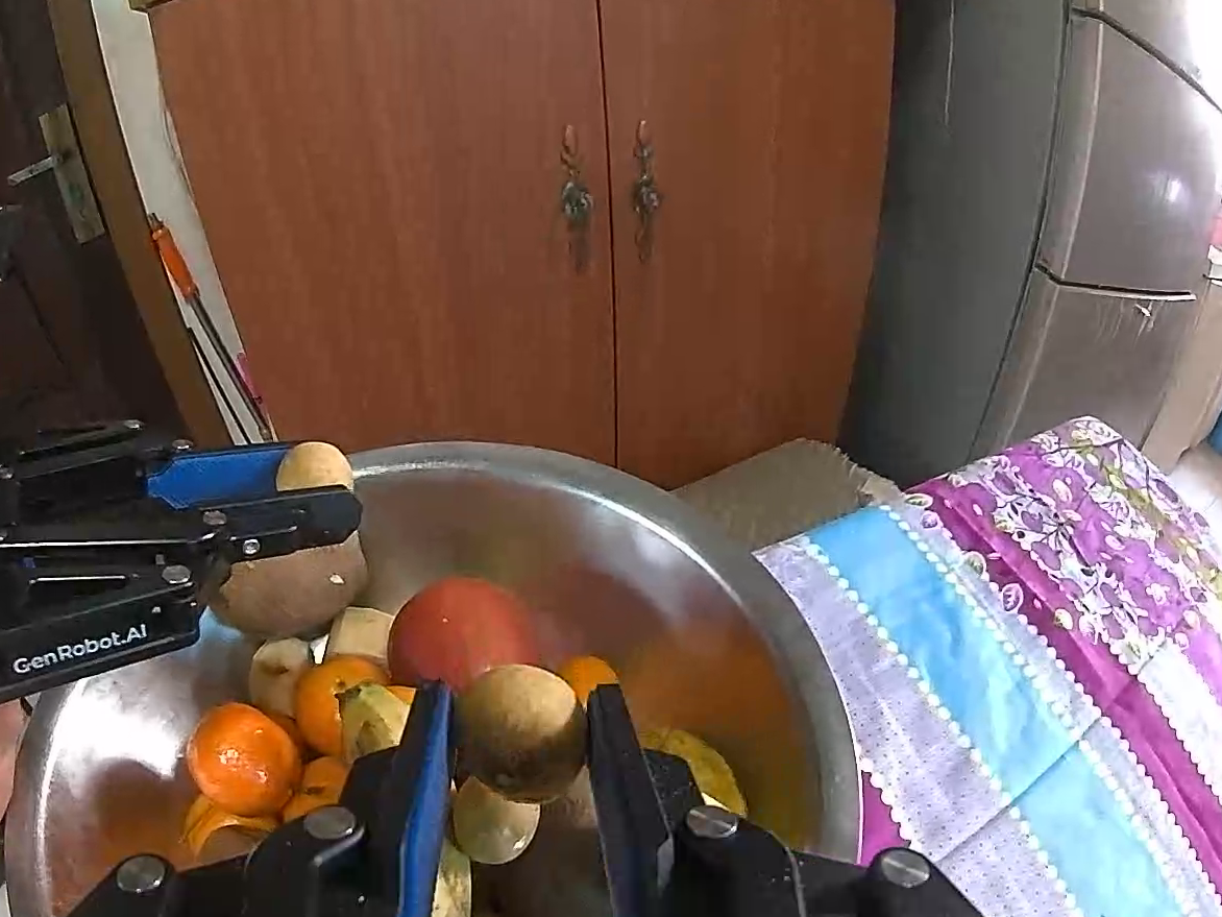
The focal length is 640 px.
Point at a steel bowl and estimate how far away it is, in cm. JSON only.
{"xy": [571, 471], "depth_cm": 26.9}
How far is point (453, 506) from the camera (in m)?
0.29
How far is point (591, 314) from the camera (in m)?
0.70
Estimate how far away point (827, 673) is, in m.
0.18
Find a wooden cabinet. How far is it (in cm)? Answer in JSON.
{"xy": [523, 191], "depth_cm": 57.8}
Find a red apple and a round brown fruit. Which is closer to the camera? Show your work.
Red apple: pixel (461, 629), depth ~ 23.9 cm
Round brown fruit: pixel (315, 464), depth ~ 19.2 cm
Comparison: 19.2 < 23.9
Closer: round brown fruit
